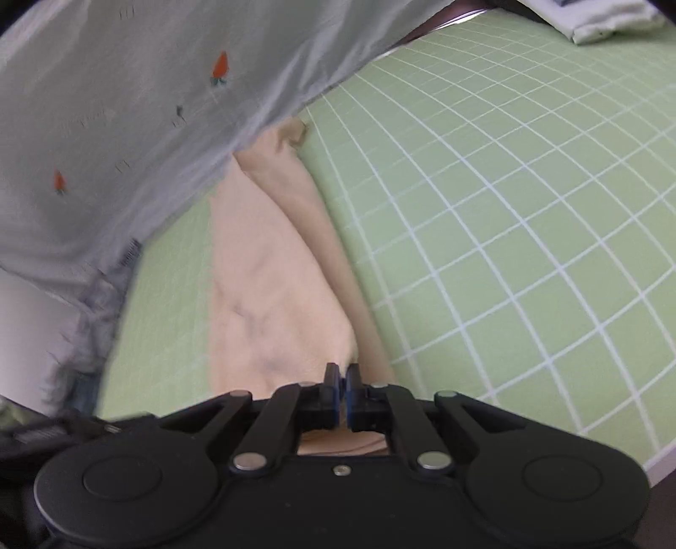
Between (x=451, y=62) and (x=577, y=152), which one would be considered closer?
(x=577, y=152)

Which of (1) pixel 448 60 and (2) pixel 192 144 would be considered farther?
(2) pixel 192 144

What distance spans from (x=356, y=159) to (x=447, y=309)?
0.219 metres

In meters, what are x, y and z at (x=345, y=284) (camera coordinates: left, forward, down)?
(0.000, 0.243, -0.006)

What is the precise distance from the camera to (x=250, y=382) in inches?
9.01

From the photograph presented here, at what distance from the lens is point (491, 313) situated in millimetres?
177

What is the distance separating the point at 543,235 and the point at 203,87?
61.9 centimetres

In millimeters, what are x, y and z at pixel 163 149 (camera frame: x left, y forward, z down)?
(400, 555, -314)

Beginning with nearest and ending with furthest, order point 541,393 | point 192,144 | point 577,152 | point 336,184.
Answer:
point 541,393 → point 577,152 → point 336,184 → point 192,144

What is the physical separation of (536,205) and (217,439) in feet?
0.768

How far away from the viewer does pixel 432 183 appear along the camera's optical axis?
257 millimetres

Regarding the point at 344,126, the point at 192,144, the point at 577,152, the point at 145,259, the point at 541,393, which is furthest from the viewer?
the point at 145,259

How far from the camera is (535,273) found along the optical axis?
0.174m

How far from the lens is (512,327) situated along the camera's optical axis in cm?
16.7

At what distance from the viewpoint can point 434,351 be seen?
18.6 centimetres

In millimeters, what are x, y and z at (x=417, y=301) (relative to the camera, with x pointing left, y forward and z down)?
(-48, 209, 6)

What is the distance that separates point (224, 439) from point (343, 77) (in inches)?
24.75

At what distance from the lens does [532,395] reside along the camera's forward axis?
5.62 inches

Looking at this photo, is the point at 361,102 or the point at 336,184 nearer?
the point at 336,184

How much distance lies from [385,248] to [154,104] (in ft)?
1.915

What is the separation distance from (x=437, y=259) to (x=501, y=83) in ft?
0.840

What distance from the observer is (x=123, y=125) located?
0.473 m

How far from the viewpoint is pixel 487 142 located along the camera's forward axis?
24.4cm
